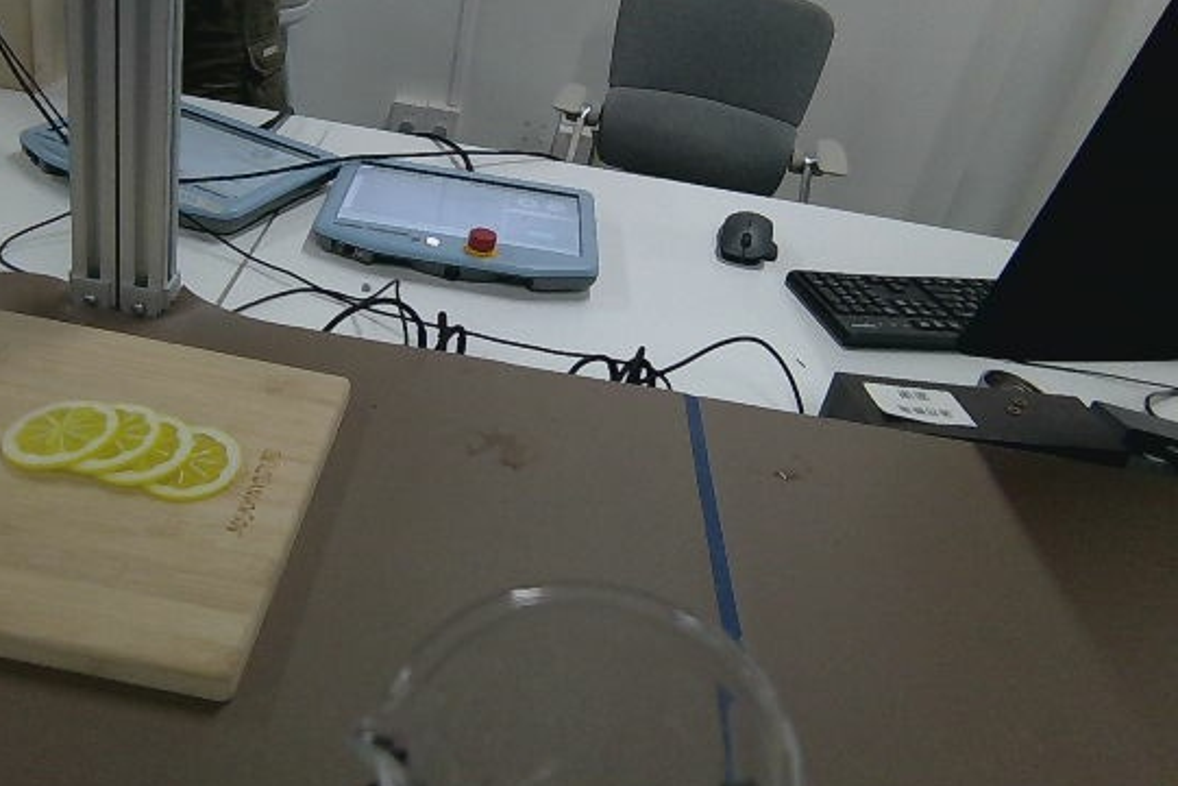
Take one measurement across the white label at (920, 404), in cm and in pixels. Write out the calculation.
Real span: about 7.8 cm
Edges: (874, 399), (965, 410)
Span in pixels = sqrt((965 - 874)^2 + (410 - 399)^2) = 92 px
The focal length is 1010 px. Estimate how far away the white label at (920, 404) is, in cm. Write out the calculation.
Distance = focal length * real span / span in pixels = 1010 * 7.8 / 92 = 85.6 cm
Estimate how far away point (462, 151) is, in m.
1.303
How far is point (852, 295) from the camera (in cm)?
110.8
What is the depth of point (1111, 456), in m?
0.816
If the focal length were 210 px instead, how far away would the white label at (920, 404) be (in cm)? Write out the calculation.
Distance = focal length * real span / span in pixels = 210 * 7.8 / 92 = 17.8 cm
